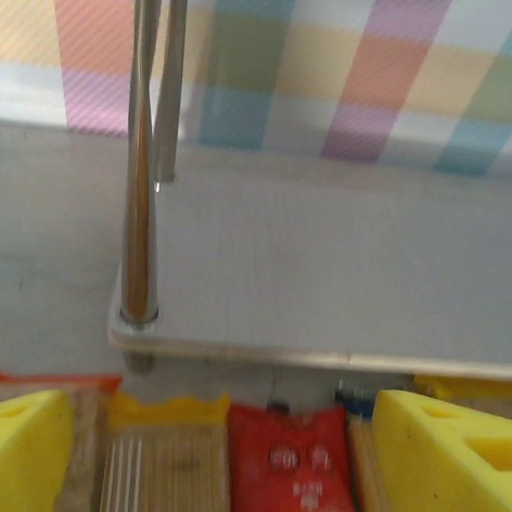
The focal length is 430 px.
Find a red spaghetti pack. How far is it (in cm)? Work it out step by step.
Location: (289, 462)
Endpoints: (231, 458), (346, 458)
Span in pixels = 346 - 231 = 115 px
Actual span ≈ 8.0 cm
Depth = focal length · actual span / span in pixels = 430 · 8.0 / 115 = 29.9 cm
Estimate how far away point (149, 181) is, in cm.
20.3
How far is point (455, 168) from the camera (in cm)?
63.6
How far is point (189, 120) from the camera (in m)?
0.56
